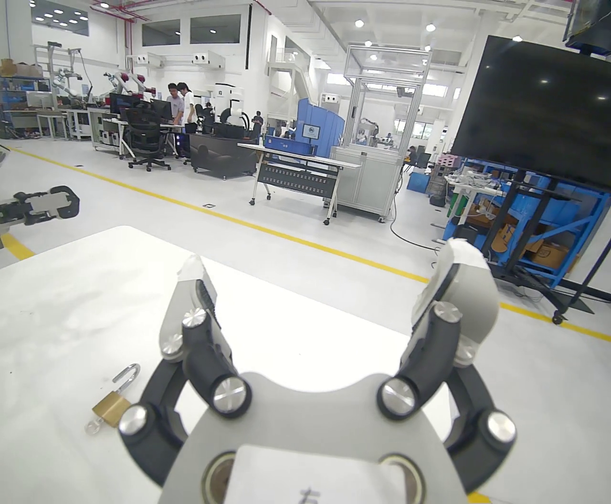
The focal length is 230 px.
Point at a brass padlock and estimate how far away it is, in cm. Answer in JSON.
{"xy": [111, 408], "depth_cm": 26.9}
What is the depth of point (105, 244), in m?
0.621
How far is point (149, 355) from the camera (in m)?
0.358
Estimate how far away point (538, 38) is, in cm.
411.3
